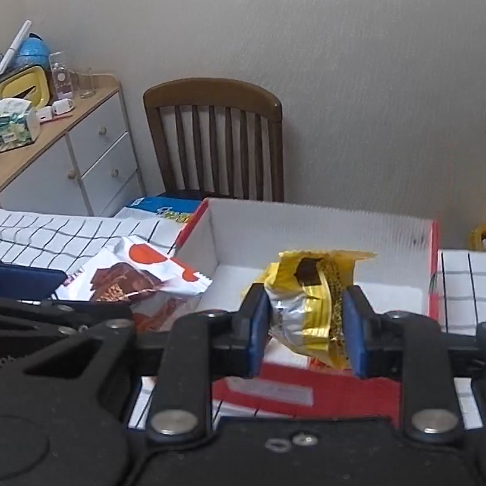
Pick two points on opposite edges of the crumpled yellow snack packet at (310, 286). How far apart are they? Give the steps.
Physical size ≈ 3.6 cm
Opposite edges: (295, 352), (319, 250)
Apparent size = √((319 − 295)² + (352 − 250)²) = 105 px
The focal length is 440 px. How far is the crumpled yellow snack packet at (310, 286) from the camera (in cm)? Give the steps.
Depth = focal length × physical size / apparent size = 440 × 3.6 / 105 = 15.1 cm
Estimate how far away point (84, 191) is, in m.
1.069
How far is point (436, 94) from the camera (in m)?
1.153
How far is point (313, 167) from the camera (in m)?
1.318
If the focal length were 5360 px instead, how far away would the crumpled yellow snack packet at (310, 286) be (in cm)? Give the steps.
Depth = focal length × physical size / apparent size = 5360 × 3.6 / 105 = 183.8 cm
